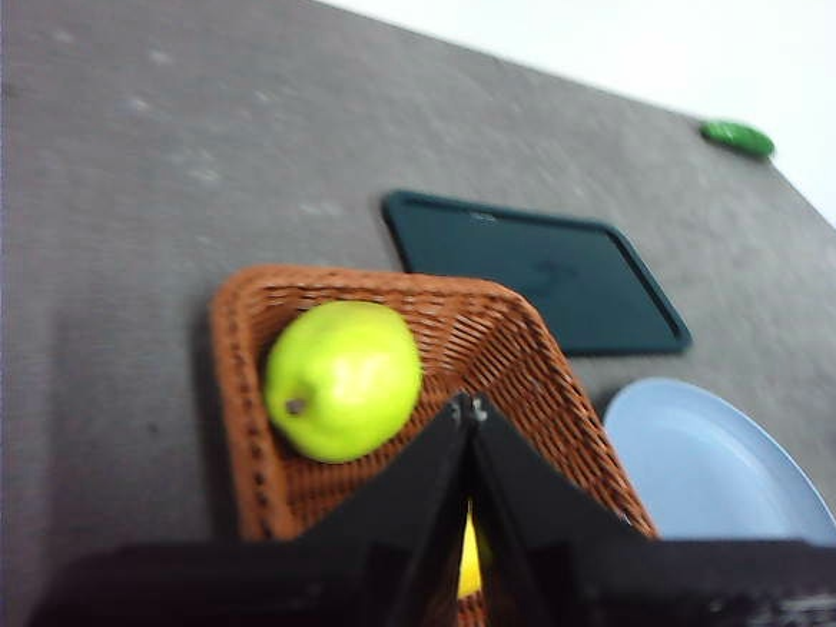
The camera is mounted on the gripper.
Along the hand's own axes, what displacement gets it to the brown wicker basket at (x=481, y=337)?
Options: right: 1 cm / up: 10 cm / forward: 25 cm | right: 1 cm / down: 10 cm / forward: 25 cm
right: 1 cm / down: 10 cm / forward: 25 cm
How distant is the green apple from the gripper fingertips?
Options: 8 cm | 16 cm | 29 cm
16 cm
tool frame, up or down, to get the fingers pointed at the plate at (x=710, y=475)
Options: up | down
down
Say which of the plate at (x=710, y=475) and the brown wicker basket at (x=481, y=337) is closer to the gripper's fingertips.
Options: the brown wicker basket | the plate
the brown wicker basket
